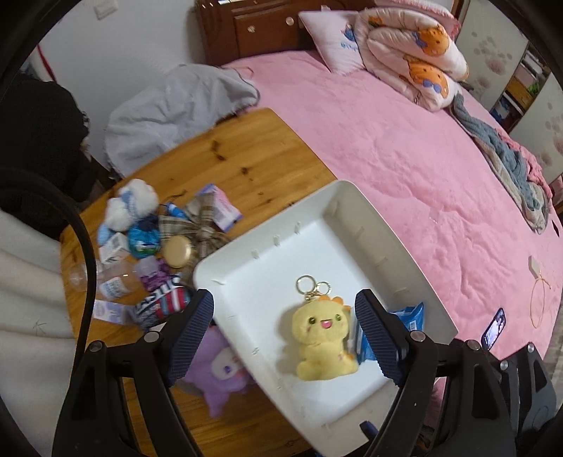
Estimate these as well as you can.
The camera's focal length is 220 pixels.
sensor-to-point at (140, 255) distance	0.300 meters.
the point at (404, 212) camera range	0.489 meters.
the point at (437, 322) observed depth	0.220 meters.
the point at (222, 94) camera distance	0.581 meters.
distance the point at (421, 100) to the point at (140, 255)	1.104 meters.
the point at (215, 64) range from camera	0.700 meters.
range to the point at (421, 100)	0.663 meters.
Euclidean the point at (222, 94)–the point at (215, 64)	0.329 meters.
